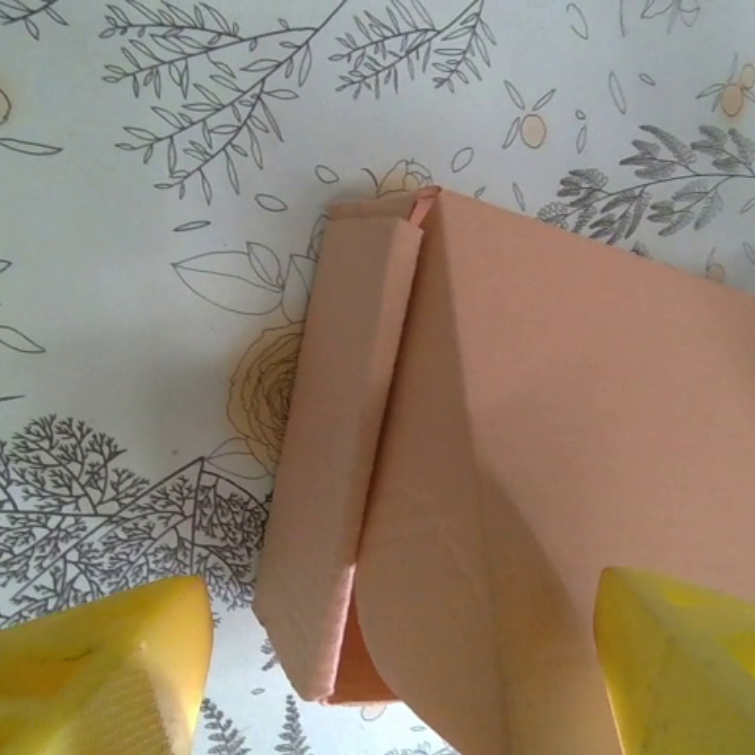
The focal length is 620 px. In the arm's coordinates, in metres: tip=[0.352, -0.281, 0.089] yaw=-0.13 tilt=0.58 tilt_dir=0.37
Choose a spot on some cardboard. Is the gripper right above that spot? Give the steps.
Cardboard: at (592, 409)
Where the gripper would land: (299, 507)
Gap right in the image ≈ 0.048 m
Gap up in the image ≈ 0.022 m
Image right, in the arm's axes = (cos(yaw), sin(yaw)) = (cos(-0.13), sin(-0.13)) = (0.992, -0.130)
Image up, in the arm's axes = (-sin(yaw), cos(yaw)) = (0.130, 0.992)
Move = gap right · image right + gap up · image up = 0.048 · (0.992, -0.130) + 0.022 · (0.130, 0.992) = (0.050, 0.016) m
Goal = tip + move = (0.352, -0.281) + (0.050, 0.016) = (0.402, -0.265) m
Distance to move = √(0.050² + 0.016²) = 0.052 m
Lined up (within 0.02 m)? 0.052 ≥ 0.02, so no
